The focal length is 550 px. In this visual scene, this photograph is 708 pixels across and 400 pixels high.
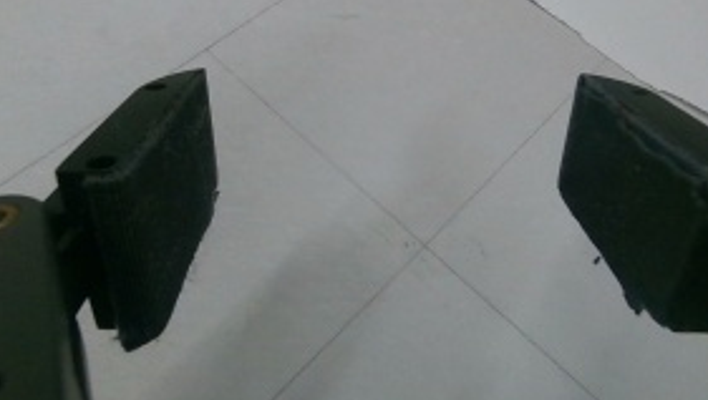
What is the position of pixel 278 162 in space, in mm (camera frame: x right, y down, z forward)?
(-21, -11, 149)

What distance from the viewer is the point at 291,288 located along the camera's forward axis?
0.440 ft

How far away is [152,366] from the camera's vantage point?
0.125 metres

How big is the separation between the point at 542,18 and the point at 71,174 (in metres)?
0.156

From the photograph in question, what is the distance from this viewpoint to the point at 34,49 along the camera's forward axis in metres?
0.164

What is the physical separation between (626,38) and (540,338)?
10.6 centimetres

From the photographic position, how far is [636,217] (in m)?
0.087

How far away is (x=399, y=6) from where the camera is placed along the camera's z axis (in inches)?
6.99

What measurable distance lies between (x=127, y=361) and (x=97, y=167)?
2.53 inches

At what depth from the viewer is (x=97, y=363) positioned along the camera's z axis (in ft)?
0.408

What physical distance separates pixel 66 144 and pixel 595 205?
13.4 cm

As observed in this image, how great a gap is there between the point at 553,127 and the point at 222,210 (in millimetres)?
97

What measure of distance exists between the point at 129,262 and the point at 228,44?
0.106 m

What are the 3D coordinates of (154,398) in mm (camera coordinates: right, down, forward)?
(-43, 43, 122)

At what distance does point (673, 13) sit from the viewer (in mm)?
180

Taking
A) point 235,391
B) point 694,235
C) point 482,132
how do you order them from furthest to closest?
point 482,132, point 235,391, point 694,235

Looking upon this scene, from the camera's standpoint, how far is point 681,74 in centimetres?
16.8

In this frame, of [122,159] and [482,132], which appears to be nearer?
[122,159]

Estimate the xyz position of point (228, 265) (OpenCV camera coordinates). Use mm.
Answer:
(-31, 16, 136)

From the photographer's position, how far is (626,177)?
0.089 meters

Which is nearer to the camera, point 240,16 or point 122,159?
point 122,159

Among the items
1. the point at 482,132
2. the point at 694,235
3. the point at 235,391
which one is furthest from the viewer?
the point at 482,132

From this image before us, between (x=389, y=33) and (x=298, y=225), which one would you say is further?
(x=389, y=33)
